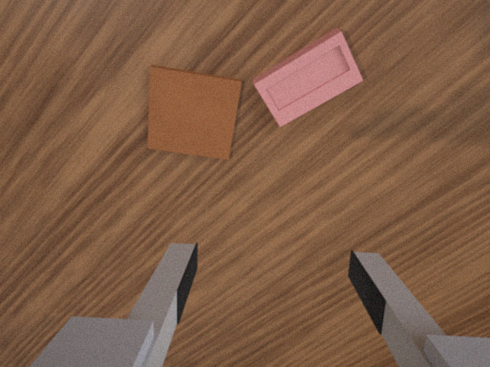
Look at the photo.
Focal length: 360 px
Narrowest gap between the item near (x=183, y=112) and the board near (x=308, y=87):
1.2 centimeters
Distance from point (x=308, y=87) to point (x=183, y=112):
13.2 centimeters
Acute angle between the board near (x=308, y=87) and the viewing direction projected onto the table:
60°
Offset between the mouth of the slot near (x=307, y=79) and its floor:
0.3 centimeters
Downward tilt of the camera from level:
57°
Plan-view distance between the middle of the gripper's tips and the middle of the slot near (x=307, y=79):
5.4 centimeters
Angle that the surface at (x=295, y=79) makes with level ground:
0°
